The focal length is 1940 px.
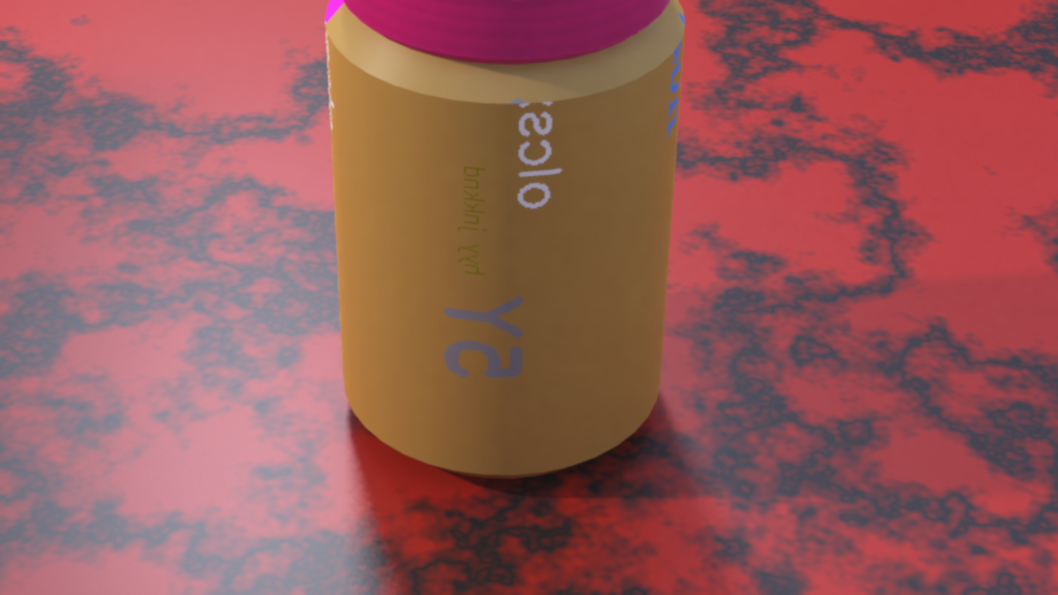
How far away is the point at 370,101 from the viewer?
0.337 m

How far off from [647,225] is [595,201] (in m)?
0.018

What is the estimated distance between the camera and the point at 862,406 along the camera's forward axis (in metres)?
0.403

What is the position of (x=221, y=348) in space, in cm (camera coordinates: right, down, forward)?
(-6.6, 1.1, 41.6)

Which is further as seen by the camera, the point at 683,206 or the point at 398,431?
the point at 683,206

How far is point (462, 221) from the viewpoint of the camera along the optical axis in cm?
34.1

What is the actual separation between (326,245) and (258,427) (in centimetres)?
6.7

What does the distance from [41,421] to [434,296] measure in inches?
3.77

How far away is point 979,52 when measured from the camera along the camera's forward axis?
531 millimetres

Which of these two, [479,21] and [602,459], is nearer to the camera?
[479,21]

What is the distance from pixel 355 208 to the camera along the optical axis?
356 mm

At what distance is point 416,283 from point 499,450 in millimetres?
40

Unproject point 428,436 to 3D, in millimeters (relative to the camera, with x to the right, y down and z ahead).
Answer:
(-19, 27, 372)

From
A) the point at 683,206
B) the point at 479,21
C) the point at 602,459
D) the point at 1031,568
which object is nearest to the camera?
the point at 479,21

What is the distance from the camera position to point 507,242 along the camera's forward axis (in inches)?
13.49

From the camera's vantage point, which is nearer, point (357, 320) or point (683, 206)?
point (357, 320)

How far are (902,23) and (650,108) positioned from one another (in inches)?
8.80

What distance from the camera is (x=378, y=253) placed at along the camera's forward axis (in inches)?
13.98

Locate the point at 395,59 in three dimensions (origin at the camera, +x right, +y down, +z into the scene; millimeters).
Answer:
(-23, -41, 332)

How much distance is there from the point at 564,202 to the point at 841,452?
3.53 inches

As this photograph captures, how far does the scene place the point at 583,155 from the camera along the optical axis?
33.6 cm

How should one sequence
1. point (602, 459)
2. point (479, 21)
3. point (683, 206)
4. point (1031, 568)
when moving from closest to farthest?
1. point (479, 21)
2. point (1031, 568)
3. point (602, 459)
4. point (683, 206)

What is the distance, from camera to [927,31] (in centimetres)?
54.0
